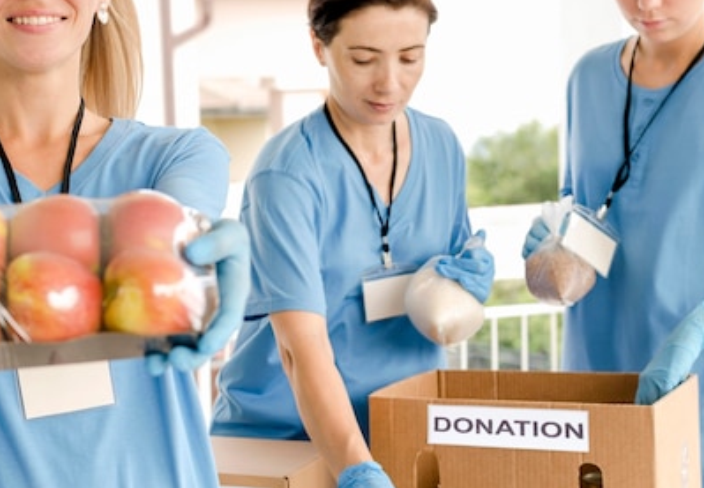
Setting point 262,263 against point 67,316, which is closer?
point 67,316

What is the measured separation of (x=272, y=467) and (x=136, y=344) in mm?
677

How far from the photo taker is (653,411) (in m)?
1.50

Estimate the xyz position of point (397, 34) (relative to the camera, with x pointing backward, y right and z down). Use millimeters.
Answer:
(-1723, 61, -281)

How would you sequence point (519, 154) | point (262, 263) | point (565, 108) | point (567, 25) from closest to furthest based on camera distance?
point (262, 263)
point (565, 108)
point (567, 25)
point (519, 154)

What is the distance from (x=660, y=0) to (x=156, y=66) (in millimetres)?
3219

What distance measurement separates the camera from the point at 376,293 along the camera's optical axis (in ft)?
5.75

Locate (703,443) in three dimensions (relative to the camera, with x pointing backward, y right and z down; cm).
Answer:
(-186, 51, 29)

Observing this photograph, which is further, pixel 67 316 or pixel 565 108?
pixel 565 108

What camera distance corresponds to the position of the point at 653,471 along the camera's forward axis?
1514 mm

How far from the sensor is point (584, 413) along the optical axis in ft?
5.01

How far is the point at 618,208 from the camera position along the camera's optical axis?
6.42 feet

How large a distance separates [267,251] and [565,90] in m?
0.76

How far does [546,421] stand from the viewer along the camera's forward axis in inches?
60.8

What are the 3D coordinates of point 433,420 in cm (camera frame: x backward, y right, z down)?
(-160, 10, 22)

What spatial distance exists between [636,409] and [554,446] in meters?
0.11

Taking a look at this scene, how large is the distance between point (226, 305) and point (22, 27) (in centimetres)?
40

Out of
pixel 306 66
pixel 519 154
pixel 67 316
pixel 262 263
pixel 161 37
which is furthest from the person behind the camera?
pixel 519 154

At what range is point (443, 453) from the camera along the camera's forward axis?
1601mm

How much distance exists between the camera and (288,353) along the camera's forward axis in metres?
1.70

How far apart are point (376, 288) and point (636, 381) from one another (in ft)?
1.23

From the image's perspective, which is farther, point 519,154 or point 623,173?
point 519,154

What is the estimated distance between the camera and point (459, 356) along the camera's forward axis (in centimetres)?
314
